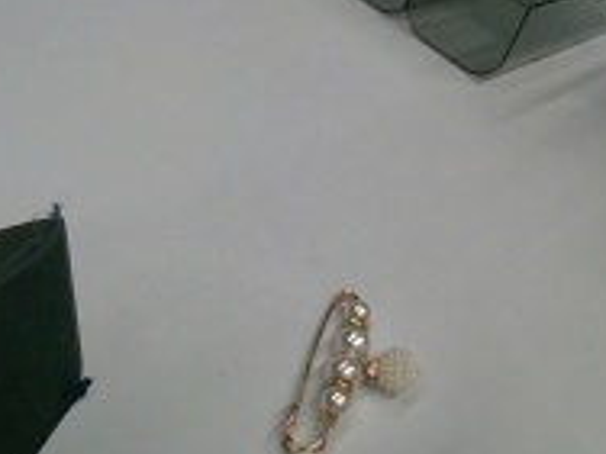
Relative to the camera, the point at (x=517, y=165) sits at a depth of 12 in.
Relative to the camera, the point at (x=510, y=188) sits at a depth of 11 in.
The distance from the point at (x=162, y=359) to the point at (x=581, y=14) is 12 in.
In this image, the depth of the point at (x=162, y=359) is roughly 7 in.
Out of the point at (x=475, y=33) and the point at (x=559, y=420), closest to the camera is the point at (x=559, y=420).
